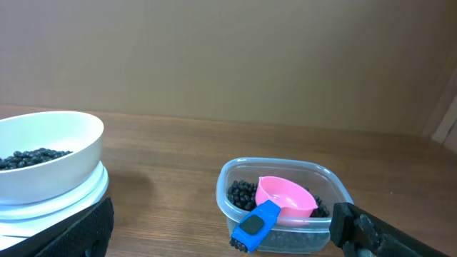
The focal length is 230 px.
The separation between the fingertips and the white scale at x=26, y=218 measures 301 mm.
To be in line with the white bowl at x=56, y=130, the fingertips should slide 277 mm to the left.
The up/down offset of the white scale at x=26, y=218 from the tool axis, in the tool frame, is 138 mm down.
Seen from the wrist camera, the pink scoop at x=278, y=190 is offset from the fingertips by 70 mm to the right.
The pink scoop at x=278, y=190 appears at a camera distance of 314 mm.
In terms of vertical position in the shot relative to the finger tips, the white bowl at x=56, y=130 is further up.
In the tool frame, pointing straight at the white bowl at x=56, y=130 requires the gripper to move down.
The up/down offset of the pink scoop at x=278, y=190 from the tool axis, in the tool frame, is 136 mm down.
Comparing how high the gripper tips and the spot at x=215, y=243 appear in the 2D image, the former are higher.
